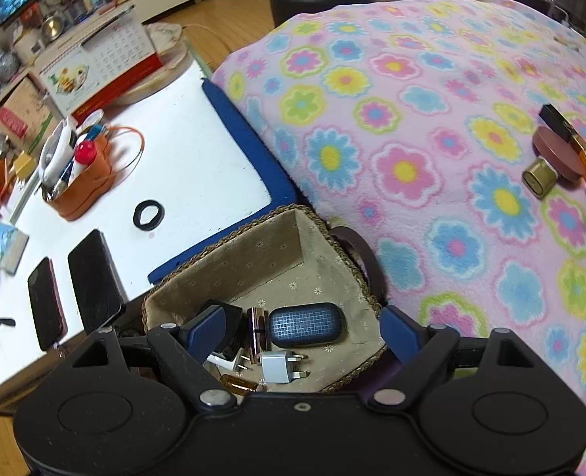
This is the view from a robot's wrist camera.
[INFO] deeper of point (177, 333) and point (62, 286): Point (62, 286)
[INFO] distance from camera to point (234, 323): 0.331 metres
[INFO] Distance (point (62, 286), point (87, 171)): 0.191 metres
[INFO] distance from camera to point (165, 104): 0.521 metres
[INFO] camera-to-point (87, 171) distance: 0.389 metres
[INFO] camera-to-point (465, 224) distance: 0.226 metres
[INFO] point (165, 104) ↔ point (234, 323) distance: 0.459 metres
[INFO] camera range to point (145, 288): 0.343 metres
